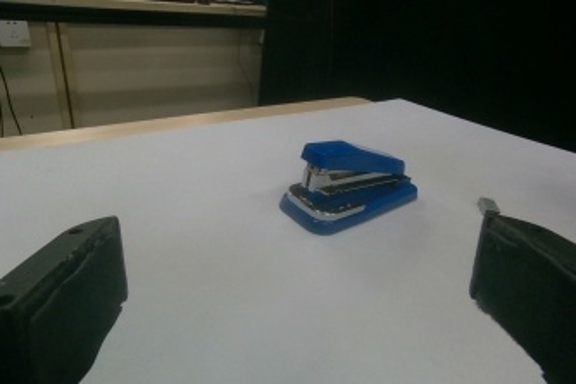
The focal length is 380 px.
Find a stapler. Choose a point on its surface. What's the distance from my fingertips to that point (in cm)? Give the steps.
Where the fingertips would meet: pixel (292, 231), depth ≈ 11.4 cm
Stapler: pixel (356, 185), depth ≈ 31.0 cm
Forward = object depth − fingertip depth = 31.0 − 11.4 = 19.6 cm
Right of the fingertips ≈ 6.9 cm
Down from the fingertips ≈ -2.6 cm
Total distance = √(forward² + right² + down²) = √(19.6² + 6.9² + (-2.6)²) = 20.9 cm
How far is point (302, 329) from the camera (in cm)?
20.5
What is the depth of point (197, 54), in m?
1.59
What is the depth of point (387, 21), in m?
1.04
